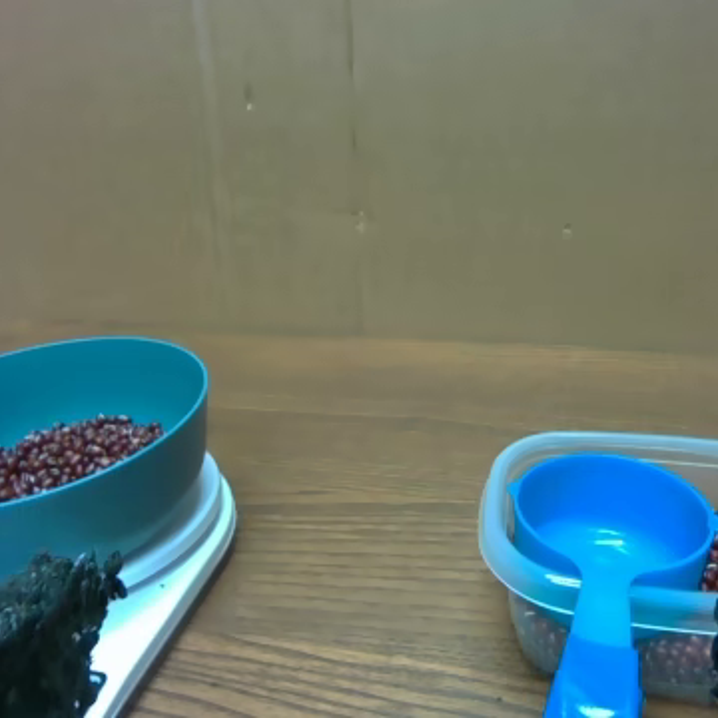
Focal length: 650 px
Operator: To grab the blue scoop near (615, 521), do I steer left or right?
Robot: right
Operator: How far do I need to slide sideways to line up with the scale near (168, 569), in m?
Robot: left 0.13
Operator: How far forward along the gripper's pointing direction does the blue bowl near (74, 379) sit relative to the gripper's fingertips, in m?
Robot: 0.28
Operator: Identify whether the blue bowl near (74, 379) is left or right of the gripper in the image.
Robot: left
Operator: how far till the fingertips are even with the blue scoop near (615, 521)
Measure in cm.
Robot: 19
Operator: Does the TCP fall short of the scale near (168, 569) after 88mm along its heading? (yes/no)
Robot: Yes.
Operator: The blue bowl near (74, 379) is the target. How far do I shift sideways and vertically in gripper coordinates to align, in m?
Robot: left 0.21; down 0.11
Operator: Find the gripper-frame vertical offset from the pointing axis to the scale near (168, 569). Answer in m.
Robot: down 0.16
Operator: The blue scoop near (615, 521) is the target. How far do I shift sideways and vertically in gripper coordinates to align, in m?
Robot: right 0.10; down 0.14
